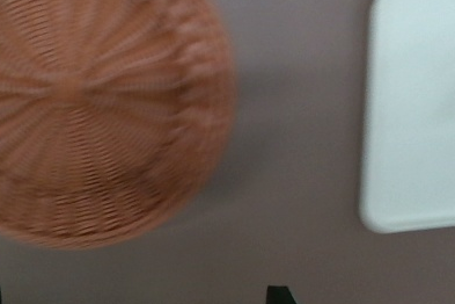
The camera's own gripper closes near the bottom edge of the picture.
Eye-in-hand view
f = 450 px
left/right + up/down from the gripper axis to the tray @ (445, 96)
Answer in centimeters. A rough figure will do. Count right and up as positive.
[29, 6]
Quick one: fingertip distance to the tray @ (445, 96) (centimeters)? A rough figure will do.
43
